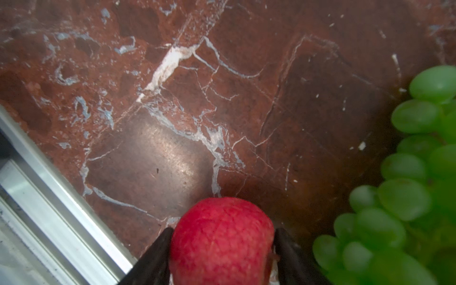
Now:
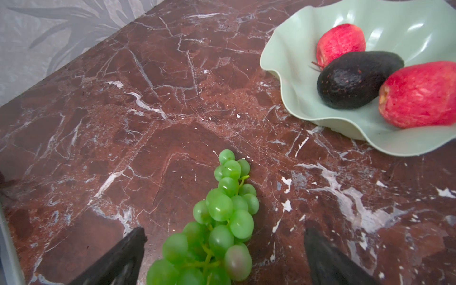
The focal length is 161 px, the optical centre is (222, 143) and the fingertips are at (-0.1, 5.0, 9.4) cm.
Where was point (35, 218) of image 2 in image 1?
[43, 100]
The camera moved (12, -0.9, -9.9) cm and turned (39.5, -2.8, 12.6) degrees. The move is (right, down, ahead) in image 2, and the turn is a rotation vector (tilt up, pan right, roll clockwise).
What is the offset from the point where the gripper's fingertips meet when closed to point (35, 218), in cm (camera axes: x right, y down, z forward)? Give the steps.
In image 1: (43, 100)
Lens distortion: small, but non-square pixels can throw off triangulation
Depth ≈ 20.7 cm
Right of the camera ≈ -24.2 cm
Down from the camera ≈ 9.0 cm
Offset = (right, down, depth) - fingertips = (-24.2, 9.0, 20.7) - (-0.1, 5.0, 9.4) = (-24.1, 4.0, 11.3) cm
Between the fingers? no
